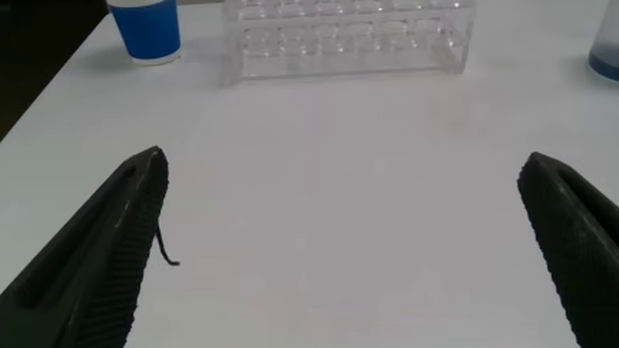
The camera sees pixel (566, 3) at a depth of 60.6 cm.
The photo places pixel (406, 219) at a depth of 31.6 cm.
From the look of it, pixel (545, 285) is 27.0 cm from the camera.
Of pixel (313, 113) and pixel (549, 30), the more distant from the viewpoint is pixel (549, 30).
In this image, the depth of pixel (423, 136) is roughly 39.0 cm.
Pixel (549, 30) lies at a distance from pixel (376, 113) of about 27.7 cm.
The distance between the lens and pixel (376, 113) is 42.0 cm.
